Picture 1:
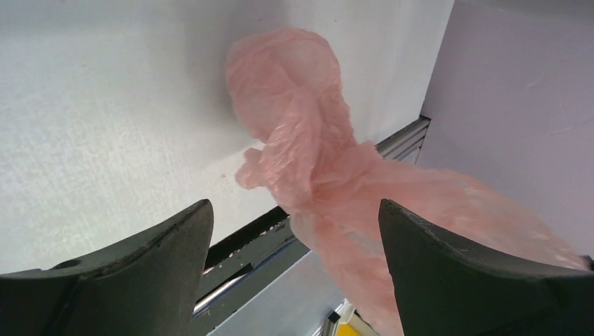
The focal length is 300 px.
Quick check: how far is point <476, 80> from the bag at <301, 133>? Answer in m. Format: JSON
{"answer_m": 0.588}
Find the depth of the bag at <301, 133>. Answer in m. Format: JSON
{"answer_m": 0.200}
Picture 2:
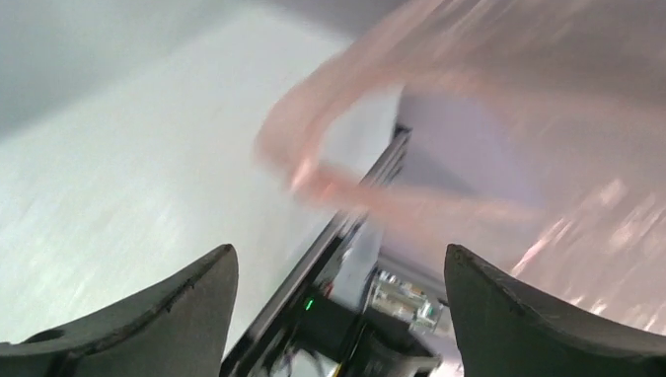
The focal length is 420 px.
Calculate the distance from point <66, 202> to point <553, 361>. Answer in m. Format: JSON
{"answer_m": 0.156}
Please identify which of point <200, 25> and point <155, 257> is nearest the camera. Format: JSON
{"answer": "point <200, 25>"}
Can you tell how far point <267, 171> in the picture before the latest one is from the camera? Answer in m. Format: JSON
{"answer_m": 0.204}
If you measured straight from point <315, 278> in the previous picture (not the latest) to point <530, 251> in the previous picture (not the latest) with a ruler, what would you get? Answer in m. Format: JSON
{"answer_m": 0.513}
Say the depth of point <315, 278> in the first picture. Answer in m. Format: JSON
{"answer_m": 0.626}
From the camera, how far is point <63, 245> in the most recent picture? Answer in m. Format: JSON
{"answer_m": 0.156}
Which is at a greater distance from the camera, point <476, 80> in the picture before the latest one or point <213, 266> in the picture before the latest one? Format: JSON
{"answer": "point <476, 80> in the picture before the latest one"}
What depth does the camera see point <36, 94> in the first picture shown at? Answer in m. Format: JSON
{"answer_m": 0.168}
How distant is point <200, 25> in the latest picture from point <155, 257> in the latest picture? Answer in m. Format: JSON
{"answer_m": 0.110}
